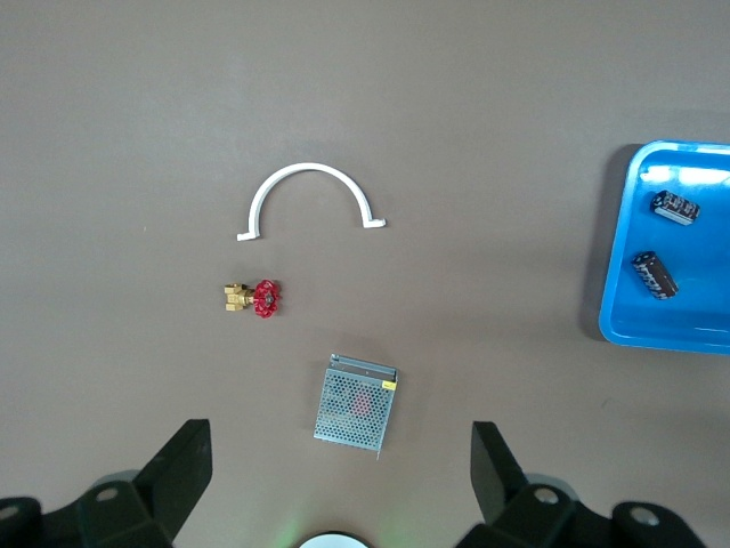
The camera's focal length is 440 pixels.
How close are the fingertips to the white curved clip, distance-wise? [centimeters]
43.7 centimeters
